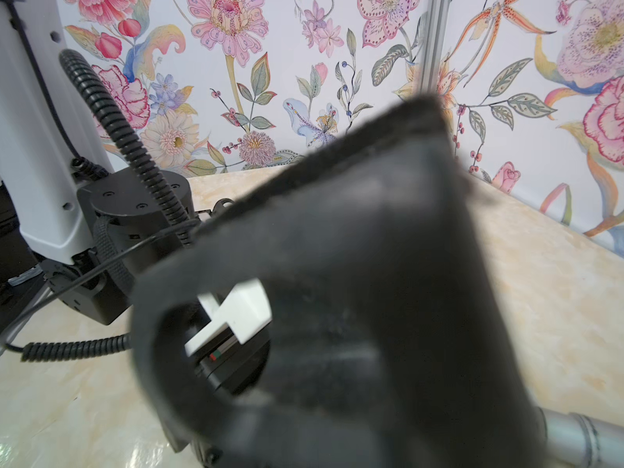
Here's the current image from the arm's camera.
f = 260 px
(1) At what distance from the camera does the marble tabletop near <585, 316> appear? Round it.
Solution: 26 centimeters
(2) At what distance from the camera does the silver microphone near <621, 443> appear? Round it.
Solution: 16 centimeters
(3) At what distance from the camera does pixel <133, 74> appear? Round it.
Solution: 54 centimeters
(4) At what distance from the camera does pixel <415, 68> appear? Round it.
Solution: 63 centimeters
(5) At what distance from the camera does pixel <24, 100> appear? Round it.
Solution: 15 centimeters
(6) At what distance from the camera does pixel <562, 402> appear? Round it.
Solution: 21 centimeters
